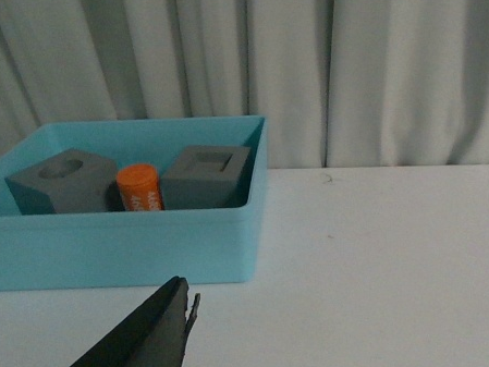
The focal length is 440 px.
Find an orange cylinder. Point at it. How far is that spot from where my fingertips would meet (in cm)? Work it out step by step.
Where the fingertips would meet: pixel (345, 280), depth ≈ 10.0 cm
Orange cylinder: pixel (137, 180), depth ≈ 50.1 cm
Ahead = object depth − fingertip depth = 50.1 − 10.0 = 40.1 cm
Right of the fingertips ≈ -20.8 cm
Down from the fingertips ≈ -2.5 cm
Straight-line distance = √(ahead² + right² + down²) = √(40.1² + (-20.8)² + (-2.5)²) = 45.2 cm
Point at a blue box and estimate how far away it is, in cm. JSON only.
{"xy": [187, 253], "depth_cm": 44.9}
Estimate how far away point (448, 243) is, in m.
0.534
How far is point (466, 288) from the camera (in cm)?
46.8
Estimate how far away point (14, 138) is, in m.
0.677
